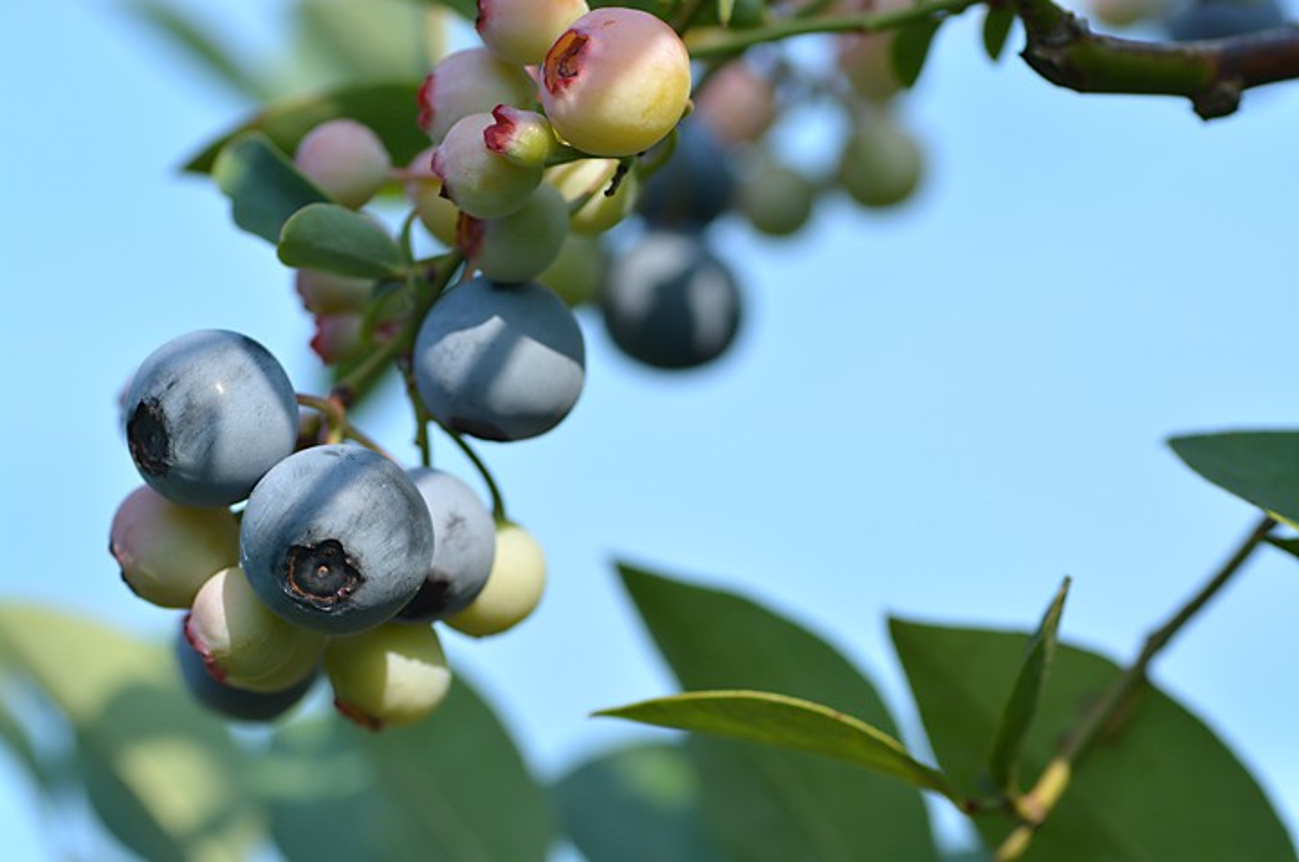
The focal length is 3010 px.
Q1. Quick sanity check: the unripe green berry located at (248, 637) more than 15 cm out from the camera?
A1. yes

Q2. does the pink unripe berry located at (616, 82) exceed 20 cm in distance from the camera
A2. yes

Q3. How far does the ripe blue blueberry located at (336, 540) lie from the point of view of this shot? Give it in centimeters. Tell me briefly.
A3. Maybe 24.6 cm.

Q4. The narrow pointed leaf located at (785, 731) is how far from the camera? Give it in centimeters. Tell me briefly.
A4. About 26.9 cm from the camera.

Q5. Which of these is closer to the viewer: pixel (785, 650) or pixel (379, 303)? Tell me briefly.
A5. Should be pixel (379, 303).

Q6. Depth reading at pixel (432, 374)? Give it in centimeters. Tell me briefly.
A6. Maybe 25.7 cm.

